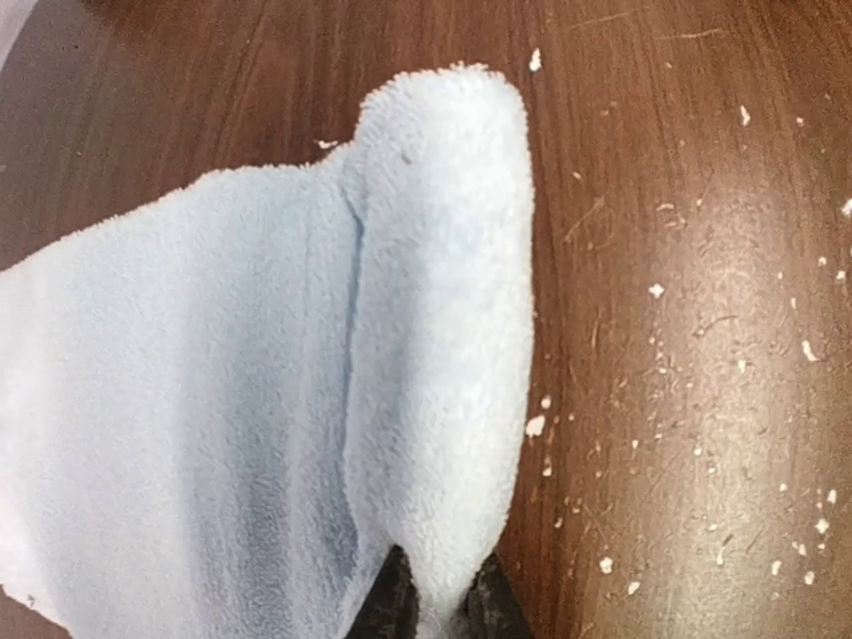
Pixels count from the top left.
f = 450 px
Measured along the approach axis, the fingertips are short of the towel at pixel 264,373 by 3.9 cm.
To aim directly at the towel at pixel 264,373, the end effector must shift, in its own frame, up.
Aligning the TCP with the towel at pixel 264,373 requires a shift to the left.
